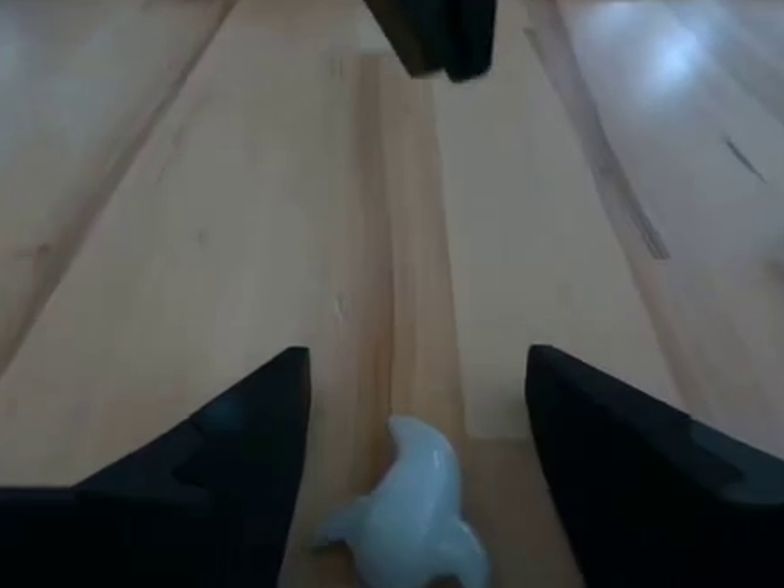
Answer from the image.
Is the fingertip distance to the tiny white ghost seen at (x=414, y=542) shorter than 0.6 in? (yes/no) No
